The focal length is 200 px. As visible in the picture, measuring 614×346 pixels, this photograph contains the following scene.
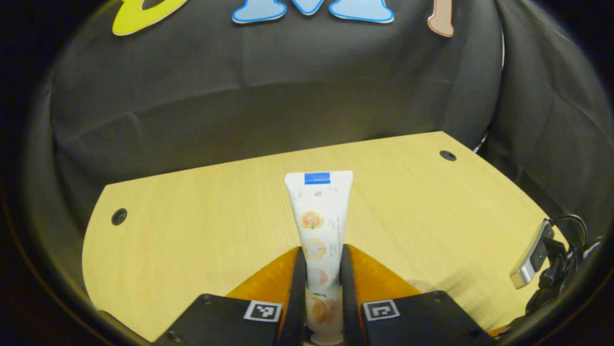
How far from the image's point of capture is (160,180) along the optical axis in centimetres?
41.5

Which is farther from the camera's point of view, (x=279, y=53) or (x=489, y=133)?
(x=489, y=133)

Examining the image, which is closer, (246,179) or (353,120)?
(246,179)

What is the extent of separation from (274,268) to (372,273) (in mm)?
61

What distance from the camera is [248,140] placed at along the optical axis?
501 millimetres

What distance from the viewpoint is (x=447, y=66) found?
48.4 centimetres

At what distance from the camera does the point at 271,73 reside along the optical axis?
41.7 cm

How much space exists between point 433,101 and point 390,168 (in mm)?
398

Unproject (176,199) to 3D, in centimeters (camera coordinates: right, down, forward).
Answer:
(-29.1, 7.0, 36.3)

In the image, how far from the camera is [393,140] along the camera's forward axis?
58.3 centimetres

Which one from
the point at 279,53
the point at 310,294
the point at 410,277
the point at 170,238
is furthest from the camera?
the point at 279,53

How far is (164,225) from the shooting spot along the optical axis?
299mm

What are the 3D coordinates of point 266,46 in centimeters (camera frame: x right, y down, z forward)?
(-10.4, -33.8, 37.3)

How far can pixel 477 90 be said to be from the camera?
1.677 ft

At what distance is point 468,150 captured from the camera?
20.53 inches

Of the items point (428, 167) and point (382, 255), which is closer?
point (382, 255)

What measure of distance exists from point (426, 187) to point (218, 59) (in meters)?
0.59

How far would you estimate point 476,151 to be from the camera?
663 mm

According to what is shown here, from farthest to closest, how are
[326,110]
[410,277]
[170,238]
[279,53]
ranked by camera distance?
[326,110], [279,53], [170,238], [410,277]

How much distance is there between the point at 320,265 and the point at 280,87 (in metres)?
0.46

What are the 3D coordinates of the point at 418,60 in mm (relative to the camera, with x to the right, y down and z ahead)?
(353, -412, 462)

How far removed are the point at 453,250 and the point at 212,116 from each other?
61.0 cm

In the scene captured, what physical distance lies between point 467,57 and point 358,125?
0.59 metres
